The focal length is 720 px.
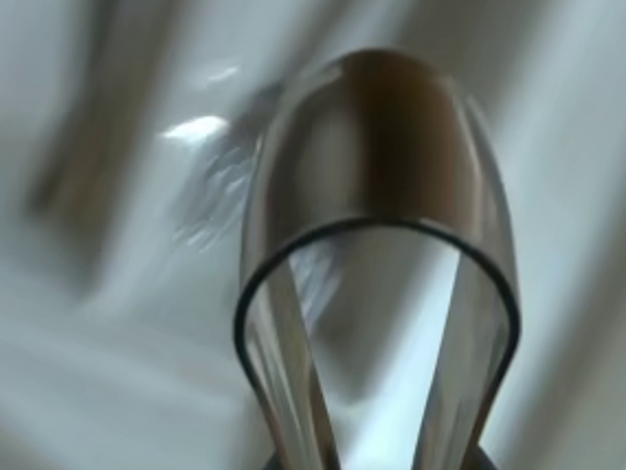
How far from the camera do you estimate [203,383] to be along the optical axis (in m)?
0.310

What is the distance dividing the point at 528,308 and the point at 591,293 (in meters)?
0.027

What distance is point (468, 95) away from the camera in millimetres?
268

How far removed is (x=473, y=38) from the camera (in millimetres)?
265

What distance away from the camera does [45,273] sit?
305 millimetres

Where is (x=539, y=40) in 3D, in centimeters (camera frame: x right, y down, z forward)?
(8.6, -7.4, 26.3)

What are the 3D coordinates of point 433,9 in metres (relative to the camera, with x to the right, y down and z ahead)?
(0.046, -0.085, 0.265)

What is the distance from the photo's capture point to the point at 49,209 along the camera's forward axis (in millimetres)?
299

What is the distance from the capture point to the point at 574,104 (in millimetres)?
268

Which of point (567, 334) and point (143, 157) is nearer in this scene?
point (143, 157)

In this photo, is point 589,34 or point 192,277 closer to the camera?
point 589,34

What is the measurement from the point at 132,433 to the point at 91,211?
3.89 inches

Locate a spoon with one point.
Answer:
(381, 161)

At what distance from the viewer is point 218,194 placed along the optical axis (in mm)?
288

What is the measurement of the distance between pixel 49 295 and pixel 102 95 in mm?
86

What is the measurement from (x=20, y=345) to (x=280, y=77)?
0.158m

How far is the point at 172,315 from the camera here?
301mm
